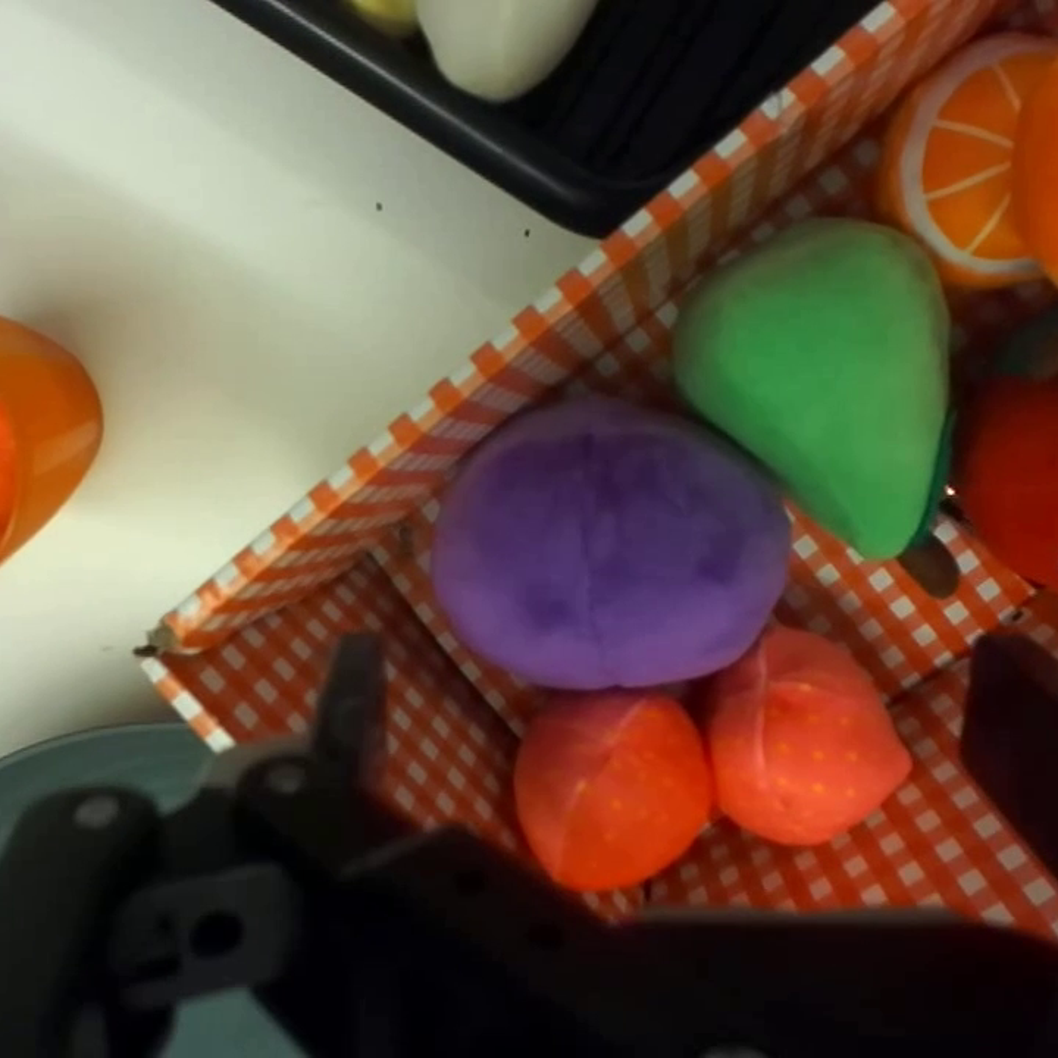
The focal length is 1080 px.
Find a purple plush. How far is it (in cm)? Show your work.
Location: (612, 541)
Opposite edges: (443, 504), (776, 599)
Apparent size = √((776 - 443)² + (599 - 504)²) = 346 px
Actual size ≈ 8.2 cm
Depth = focal length × actual size / apparent size = 1080 × 8.2 / 346 = 25.6 cm
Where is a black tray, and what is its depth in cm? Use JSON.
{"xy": [676, 63], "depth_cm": 28.4}
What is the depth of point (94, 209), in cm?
30.6
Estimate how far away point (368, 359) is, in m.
0.309
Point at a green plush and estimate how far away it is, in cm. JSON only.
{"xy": [814, 321], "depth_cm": 23.0}
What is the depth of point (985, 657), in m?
0.152
